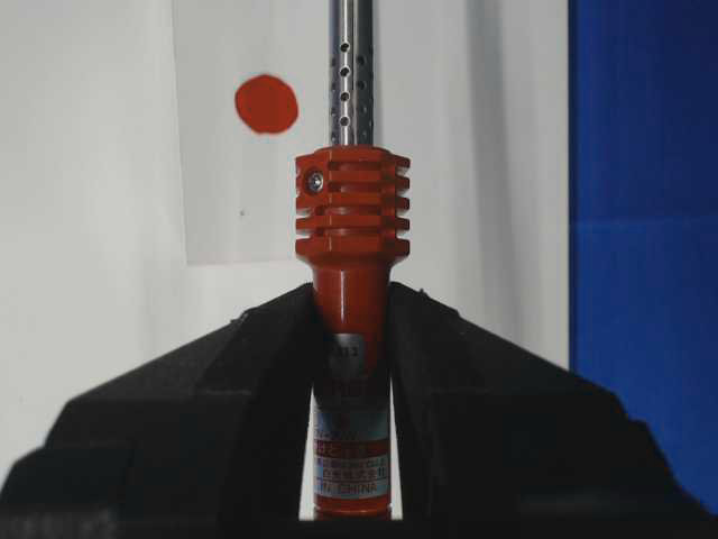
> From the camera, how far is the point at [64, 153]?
23.4 centimeters
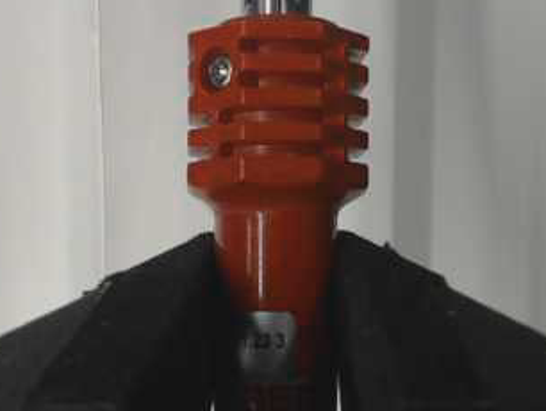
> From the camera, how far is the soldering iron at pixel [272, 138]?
14.6 centimeters
